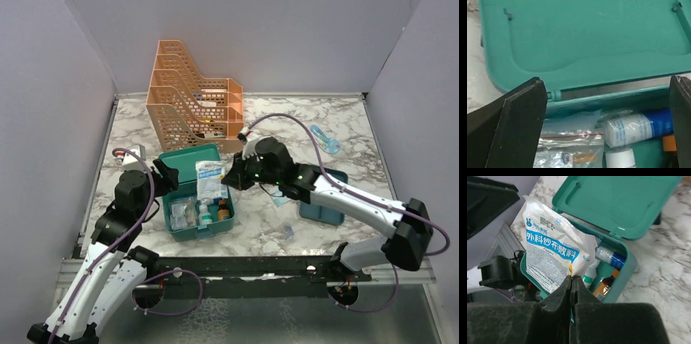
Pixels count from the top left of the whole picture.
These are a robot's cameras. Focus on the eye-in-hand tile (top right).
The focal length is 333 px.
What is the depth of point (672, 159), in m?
0.35
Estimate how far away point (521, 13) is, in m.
0.28
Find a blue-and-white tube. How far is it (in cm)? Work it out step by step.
Location: (641, 127)
Endpoints: (635, 113), (641, 141)
Size in the image = √((641 - 635)² + (141 - 113)²) = 29 px
Physical size ≈ 3.0 cm
Depth = focal length × physical size / size in the image = 333 × 3.0 / 29 = 34.4 cm
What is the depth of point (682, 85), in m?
0.13
